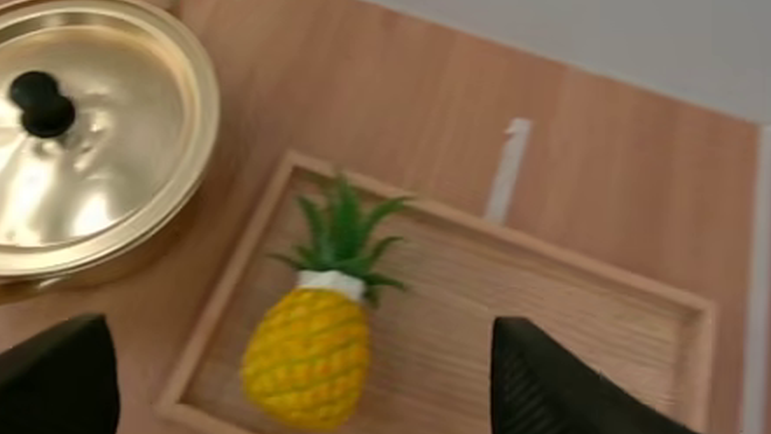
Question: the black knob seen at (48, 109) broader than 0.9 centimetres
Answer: Yes.

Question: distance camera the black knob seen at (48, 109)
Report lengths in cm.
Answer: 32.6

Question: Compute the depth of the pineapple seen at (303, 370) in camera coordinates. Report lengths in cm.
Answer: 30.2

